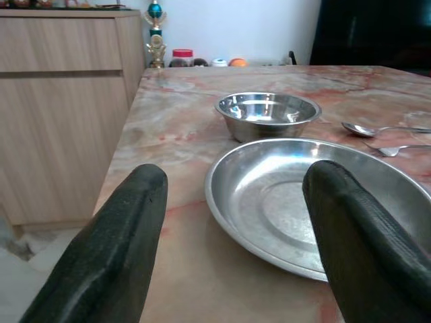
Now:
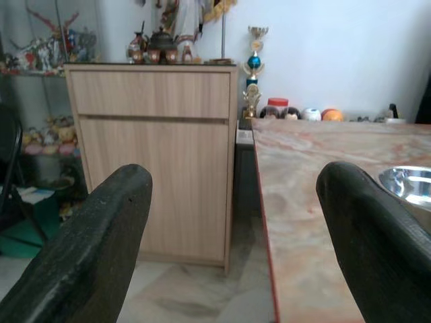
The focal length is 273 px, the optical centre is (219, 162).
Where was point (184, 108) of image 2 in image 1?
[71, 61]
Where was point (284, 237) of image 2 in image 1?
[126, 161]
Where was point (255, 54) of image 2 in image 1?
[155, 2]
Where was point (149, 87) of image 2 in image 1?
[23, 37]
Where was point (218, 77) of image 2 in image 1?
[102, 24]
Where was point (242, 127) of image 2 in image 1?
hidden
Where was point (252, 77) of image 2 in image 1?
[155, 28]
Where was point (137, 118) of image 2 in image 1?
[17, 75]
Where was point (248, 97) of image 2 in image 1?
[153, 50]
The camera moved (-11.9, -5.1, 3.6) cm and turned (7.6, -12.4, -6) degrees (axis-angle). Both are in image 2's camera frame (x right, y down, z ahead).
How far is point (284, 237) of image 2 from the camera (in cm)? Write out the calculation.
Match in image 1: (126, 161)
Lens distortion: small
Corrected for the turn = (126, 161) rotated by (-7.6, 12.4, 6) degrees = (187, 190)
Shift in x = 187 - 284 = -97 px
Pixels from centre = 187 - 219 = -32 px
Depth = (focal length * move right - pixels from centre * move ahead) / shift = (273 * (-11.9) - (-32) * 3.6) / (-97) = (-3248.7 - (-115.2)) / (-97) = -3133.5 / (-97) = 32.3 cm
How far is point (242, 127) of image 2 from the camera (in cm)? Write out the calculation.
Match in image 1: hidden, so can't triangulate
Estimated depth: about 114.9 cm
